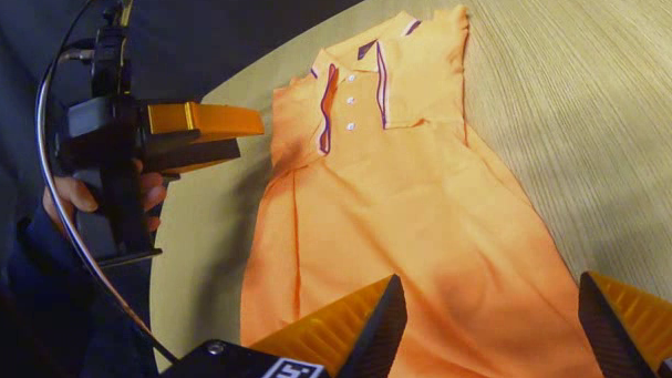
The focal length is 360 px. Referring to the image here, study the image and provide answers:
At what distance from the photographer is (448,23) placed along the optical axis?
34.8 cm

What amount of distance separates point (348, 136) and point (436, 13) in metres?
0.207

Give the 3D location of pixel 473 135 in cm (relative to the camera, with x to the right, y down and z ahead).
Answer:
(11.4, -5.0, 27.6)

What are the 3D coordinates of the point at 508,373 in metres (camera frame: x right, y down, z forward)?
(0.092, 0.139, 0.180)

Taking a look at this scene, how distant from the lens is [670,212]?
0.151 m

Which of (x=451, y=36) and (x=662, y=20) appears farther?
(x=451, y=36)

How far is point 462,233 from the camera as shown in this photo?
0.801 feet

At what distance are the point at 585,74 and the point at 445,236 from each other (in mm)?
200

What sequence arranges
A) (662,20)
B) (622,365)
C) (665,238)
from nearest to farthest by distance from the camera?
(622,365) → (665,238) → (662,20)

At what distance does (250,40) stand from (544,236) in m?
0.665

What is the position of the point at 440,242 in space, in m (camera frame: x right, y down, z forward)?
(0.074, 0.046, 0.253)

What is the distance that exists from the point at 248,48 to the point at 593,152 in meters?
0.671

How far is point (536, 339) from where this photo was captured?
0.590ft

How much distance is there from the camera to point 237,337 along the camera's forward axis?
350 millimetres

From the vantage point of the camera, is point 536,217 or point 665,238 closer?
point 665,238

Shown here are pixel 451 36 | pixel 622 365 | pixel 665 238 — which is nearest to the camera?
pixel 622 365

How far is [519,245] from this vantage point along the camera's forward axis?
0.213 metres

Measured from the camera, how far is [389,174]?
0.313 meters

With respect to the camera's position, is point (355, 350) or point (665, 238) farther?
point (665, 238)

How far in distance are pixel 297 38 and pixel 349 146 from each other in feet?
1.306

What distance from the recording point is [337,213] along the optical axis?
1.069ft

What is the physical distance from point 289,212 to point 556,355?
27.8 centimetres

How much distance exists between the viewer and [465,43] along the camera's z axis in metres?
0.342
